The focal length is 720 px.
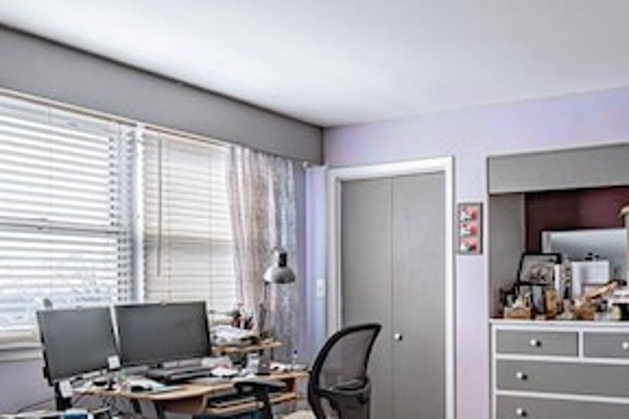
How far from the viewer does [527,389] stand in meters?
4.25

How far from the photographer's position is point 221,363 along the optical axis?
13.4 ft

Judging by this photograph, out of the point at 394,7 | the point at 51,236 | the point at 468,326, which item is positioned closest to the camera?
the point at 394,7

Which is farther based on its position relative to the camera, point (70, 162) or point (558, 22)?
point (70, 162)

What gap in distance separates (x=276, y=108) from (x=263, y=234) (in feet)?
2.70

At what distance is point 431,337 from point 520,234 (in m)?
0.92

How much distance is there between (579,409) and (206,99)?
2880mm

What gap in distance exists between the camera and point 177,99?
14.1 feet

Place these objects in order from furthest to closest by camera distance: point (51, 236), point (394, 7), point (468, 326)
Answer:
point (468, 326), point (51, 236), point (394, 7)

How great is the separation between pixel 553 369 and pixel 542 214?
1098 millimetres

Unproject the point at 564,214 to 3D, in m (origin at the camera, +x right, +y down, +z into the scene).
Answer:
(1.65, 0.03, 4.61)

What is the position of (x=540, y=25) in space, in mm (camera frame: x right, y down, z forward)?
(1011, -813, 3220)

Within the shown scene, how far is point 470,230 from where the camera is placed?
15.1 feet

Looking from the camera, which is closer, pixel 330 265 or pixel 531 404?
pixel 531 404

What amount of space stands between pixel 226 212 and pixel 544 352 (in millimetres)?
2179

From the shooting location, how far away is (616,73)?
384 centimetres

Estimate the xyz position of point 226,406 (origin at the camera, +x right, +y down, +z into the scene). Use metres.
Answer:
(-0.42, 0.96, 3.49)

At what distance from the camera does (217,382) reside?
3.55m

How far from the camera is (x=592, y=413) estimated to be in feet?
13.0

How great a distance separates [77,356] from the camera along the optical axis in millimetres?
3400

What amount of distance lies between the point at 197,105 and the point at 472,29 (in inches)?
70.0

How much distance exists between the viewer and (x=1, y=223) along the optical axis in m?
3.54

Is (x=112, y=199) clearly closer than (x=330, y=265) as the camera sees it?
Yes
